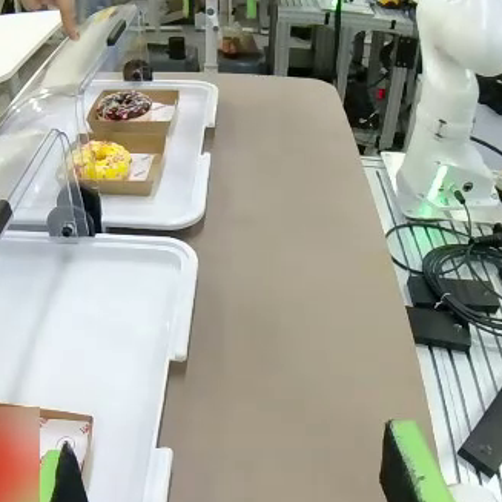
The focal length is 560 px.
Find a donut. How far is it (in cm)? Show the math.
Position in the image: (118, 106)
Endpoints: (99, 105), (151, 105)
Size in pixels = 151 - 99 = 52 px
Physical size ~ 8.8 cm
Depth = focal length * physical size / size in pixels = 560 * 8.8 / 52 = 94.8 cm
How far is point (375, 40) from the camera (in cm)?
267.9
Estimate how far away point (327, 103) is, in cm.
99.6
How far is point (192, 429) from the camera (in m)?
0.497
